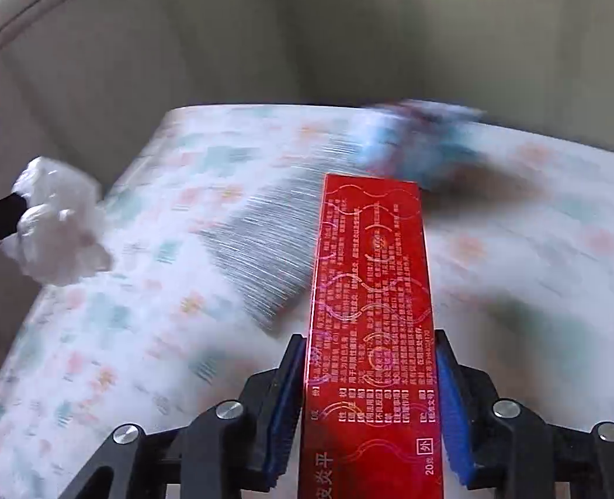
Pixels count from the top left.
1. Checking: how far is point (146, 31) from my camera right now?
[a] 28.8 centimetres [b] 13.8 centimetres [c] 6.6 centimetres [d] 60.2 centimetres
d
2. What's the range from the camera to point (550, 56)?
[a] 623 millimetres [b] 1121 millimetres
a
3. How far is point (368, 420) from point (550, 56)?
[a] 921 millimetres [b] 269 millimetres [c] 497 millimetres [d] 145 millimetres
a
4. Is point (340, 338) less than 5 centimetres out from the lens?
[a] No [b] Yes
a
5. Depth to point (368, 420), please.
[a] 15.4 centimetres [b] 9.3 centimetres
b
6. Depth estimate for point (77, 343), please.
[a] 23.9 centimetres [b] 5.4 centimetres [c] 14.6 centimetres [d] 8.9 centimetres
a
